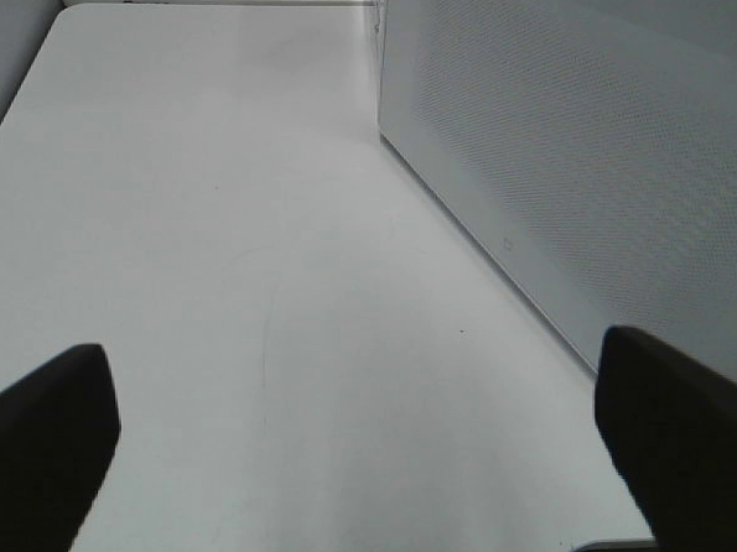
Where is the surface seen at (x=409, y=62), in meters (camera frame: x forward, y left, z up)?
(0.455, -0.031, 0.160)

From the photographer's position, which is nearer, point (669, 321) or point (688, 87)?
point (688, 87)

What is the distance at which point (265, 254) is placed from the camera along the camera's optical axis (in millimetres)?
455

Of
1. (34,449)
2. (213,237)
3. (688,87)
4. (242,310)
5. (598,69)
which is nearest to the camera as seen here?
(34,449)

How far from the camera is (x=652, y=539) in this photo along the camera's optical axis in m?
0.343

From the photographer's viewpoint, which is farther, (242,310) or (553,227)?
(242,310)

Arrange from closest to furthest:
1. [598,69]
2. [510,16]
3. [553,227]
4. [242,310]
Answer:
[598,69], [510,16], [553,227], [242,310]

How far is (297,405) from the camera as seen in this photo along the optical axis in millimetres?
382

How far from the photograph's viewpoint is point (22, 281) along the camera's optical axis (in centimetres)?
43.3

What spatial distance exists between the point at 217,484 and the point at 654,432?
293mm

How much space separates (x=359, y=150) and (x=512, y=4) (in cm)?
21.3

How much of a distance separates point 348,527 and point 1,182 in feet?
1.275

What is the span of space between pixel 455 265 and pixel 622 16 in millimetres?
211

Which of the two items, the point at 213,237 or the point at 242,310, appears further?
the point at 213,237

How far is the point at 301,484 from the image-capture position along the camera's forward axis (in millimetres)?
352

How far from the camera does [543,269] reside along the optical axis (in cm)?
40.3

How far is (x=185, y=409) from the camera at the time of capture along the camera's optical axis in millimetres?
378

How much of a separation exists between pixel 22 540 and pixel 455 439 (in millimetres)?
305

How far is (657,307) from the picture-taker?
0.329 m

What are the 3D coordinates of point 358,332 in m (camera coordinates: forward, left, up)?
(0.416, 0.007, -0.038)

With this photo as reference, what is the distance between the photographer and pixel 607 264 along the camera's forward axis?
0.349 meters

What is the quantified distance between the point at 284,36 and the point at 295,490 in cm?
47.7

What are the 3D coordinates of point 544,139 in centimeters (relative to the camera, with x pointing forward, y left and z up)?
(35.8, -10.3, 8.0)
